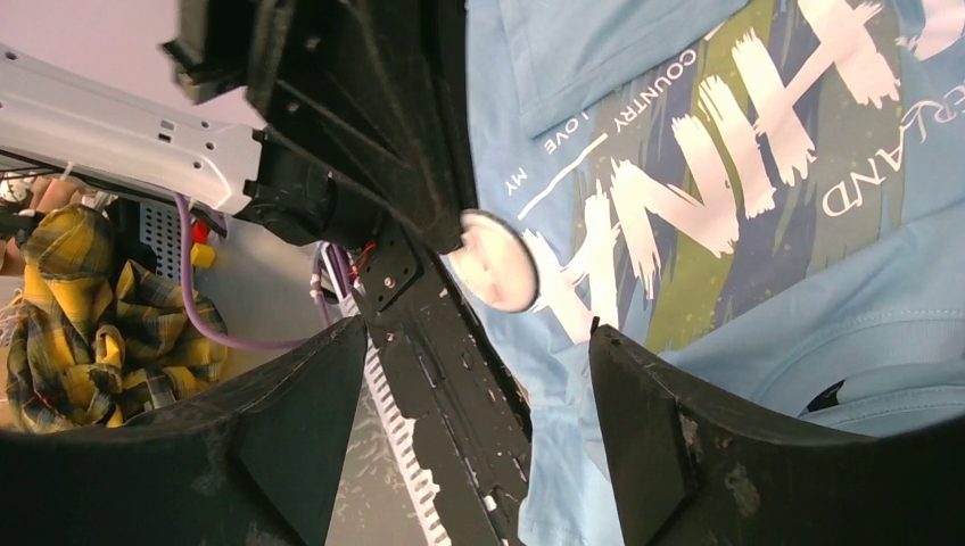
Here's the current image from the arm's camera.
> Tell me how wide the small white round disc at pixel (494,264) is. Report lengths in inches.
roughly 1.4 in
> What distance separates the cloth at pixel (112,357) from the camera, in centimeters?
roughly 57.2 cm
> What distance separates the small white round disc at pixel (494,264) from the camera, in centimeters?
roughly 17.6 cm
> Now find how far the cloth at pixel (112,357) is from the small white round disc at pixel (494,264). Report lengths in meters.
roughly 0.602 m
